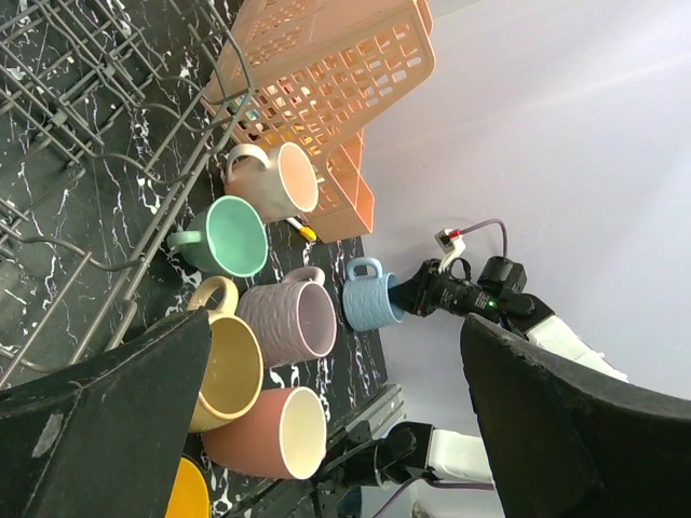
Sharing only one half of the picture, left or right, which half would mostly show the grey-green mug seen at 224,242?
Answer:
left
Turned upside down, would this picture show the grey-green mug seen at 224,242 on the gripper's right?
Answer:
yes
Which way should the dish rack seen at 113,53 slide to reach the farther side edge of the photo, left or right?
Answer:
right
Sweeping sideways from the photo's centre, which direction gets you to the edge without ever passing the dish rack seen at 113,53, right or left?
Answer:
right
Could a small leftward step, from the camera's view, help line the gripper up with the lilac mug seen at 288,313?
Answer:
yes
